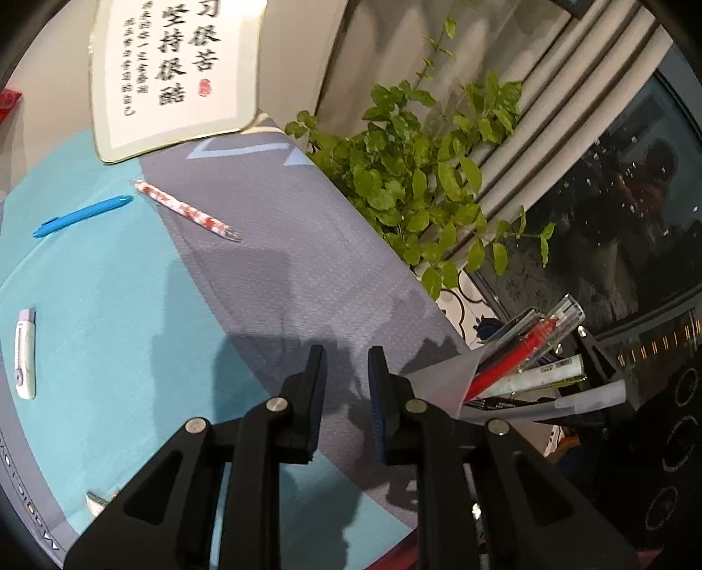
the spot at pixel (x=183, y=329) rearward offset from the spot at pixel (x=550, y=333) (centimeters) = 5.9
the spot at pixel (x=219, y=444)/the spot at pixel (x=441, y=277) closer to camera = spot at pixel (x=219, y=444)
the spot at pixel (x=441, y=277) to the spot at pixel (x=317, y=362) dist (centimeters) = 41.7
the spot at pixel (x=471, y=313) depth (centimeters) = 89.5
